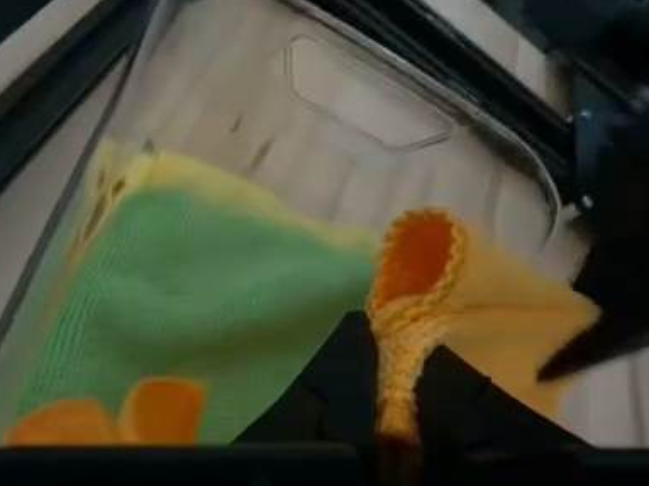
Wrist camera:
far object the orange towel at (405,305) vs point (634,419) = Point (634,419)
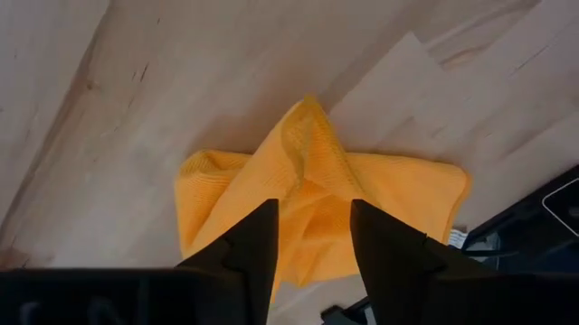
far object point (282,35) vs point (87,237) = Point (87,237)
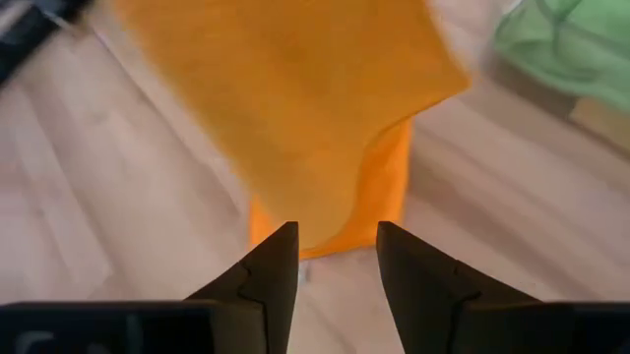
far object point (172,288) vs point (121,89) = Point (121,89)
